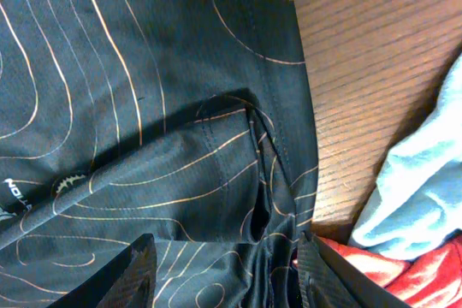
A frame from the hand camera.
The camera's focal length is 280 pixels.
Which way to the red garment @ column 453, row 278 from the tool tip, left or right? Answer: Going by the photo, right.
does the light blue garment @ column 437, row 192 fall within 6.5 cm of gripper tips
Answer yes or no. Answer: no
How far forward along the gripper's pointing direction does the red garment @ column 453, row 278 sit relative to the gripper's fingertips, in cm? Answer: Close to 3.4 cm.
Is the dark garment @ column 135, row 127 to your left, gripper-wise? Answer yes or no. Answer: yes
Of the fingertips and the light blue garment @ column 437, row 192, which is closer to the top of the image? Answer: The light blue garment @ column 437, row 192 is closer to the top edge than the fingertips.
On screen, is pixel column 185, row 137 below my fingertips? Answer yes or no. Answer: No.
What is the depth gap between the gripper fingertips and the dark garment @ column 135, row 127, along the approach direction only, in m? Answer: Approximately 0.051 m.
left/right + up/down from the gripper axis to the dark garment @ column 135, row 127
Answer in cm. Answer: Shift 4.2 cm to the left and 2.8 cm up.
